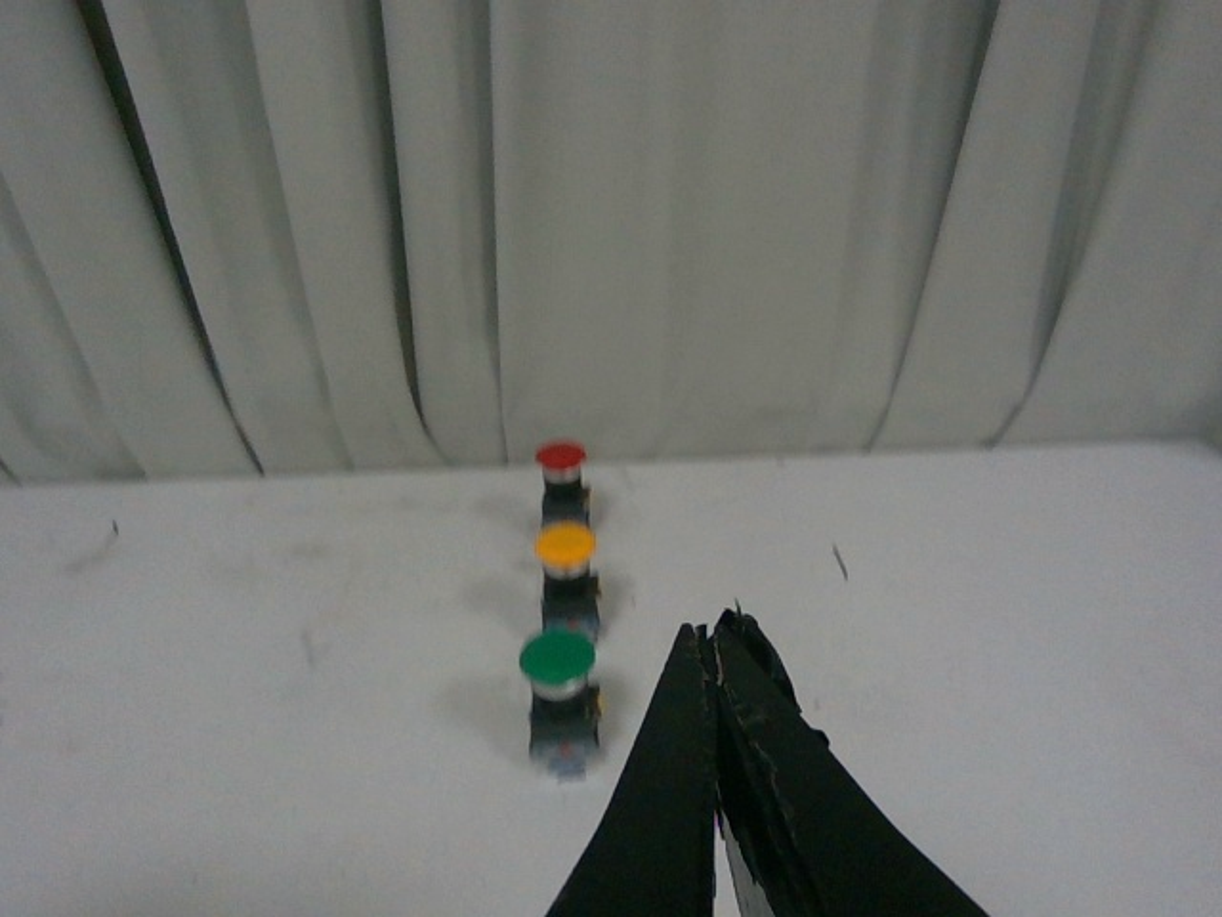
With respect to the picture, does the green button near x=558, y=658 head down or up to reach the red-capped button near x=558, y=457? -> up
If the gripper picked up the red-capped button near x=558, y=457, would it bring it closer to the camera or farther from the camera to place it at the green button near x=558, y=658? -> closer
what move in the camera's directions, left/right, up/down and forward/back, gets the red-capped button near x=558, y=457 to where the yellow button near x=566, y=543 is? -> 0.011m to the right / 0.054m down / 0.096m back
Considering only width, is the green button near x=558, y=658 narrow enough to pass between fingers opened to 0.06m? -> yes
